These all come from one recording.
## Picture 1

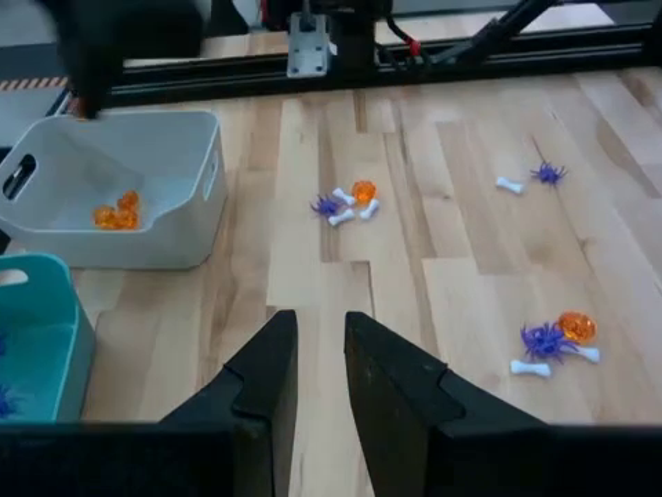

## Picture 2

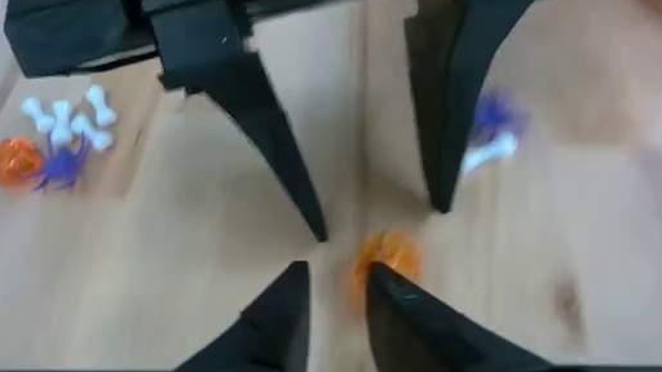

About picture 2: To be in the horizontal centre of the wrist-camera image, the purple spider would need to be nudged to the right.
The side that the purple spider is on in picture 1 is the right.
